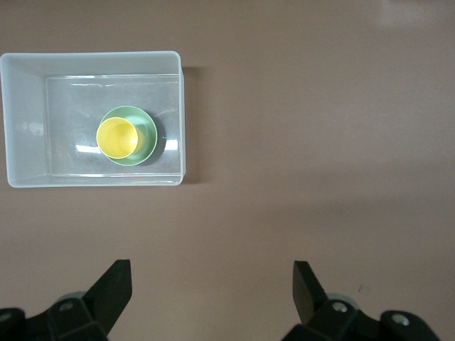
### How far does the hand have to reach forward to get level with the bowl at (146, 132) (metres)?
about 0.397 m

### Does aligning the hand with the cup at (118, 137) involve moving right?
no

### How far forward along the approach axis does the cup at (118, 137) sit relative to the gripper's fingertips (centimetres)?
about 37.7 cm

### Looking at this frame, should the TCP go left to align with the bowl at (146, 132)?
yes

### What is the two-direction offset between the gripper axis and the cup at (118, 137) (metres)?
0.206 m to the left, then 0.099 m up

